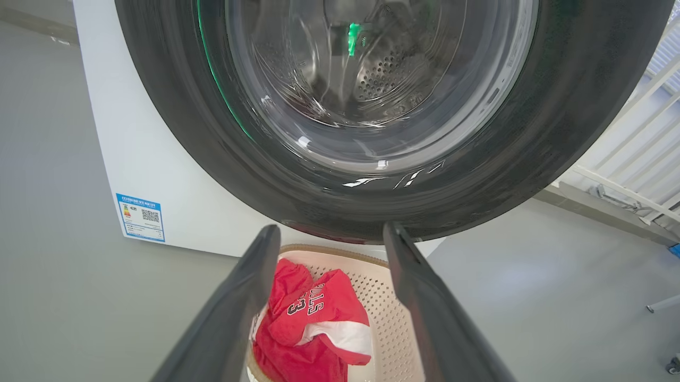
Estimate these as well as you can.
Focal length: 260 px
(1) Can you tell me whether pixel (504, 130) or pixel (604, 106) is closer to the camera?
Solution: Pixel (504, 130) and pixel (604, 106) differ in depth, and the closer of them is pixel (604, 106).
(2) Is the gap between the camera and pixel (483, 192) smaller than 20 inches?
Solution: yes
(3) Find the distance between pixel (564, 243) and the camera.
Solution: Relative to the camera, pixel (564, 243) sits at a depth of 43.1 inches.
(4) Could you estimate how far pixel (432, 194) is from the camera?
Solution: The range from the camera to pixel (432, 194) is 13.0 inches.
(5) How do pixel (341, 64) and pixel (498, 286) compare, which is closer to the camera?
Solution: The nearer to the camera, of pixel (341, 64) and pixel (498, 286), is pixel (341, 64).
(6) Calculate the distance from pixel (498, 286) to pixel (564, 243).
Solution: The real-world distance between pixel (498, 286) and pixel (564, 243) is approximately 25.1 inches.
